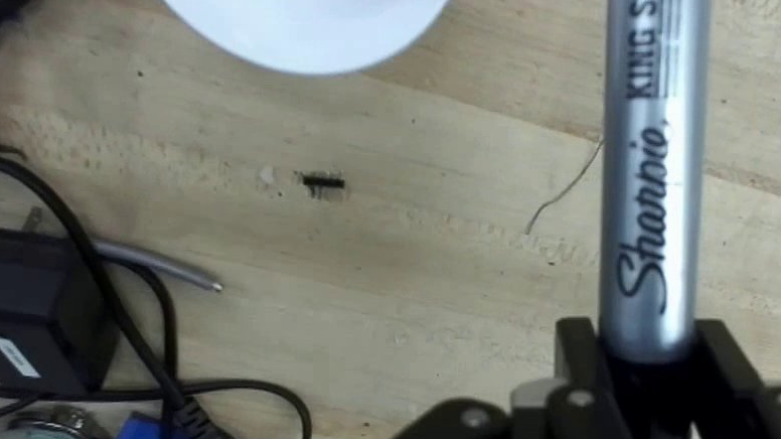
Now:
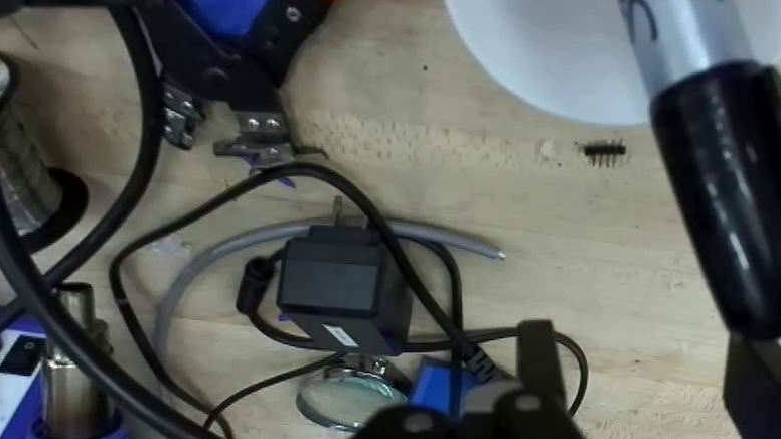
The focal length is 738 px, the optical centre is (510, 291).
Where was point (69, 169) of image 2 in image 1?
out of view
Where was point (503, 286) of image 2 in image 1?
[222, 328]
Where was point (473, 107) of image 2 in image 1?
[190, 122]
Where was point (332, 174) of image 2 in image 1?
[28, 175]
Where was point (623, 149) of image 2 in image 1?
[342, 183]
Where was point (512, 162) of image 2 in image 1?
[231, 186]
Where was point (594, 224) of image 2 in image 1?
[316, 262]
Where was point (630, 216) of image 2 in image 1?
[352, 257]
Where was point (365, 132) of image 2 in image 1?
[72, 136]
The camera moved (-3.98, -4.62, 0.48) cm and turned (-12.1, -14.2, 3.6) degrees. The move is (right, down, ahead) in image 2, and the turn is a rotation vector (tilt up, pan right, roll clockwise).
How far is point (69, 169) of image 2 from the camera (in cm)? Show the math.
Match in image 1: out of view, so can't triangulate
Depth ≈ 29.5 cm
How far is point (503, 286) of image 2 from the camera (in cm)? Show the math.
Match in image 1: (222, 328)
Lens distortion: small
With the camera's turn undone = (222, 328) rotated by (12.1, 14.2, -3.6) degrees = (415, 185)
Shift in y = 185 - 286 = -101 px
Pixels from centre = 185 - 291 = -106 px
Depth = (focal length × move down - pixels from centre × move ahead) / shift = (738 × (-4.62) - (-106) × 0.48) / (-101) = (-3409.56 - (-50.88)) / (-101) = -3358.68 / (-101) = 33.3 cm
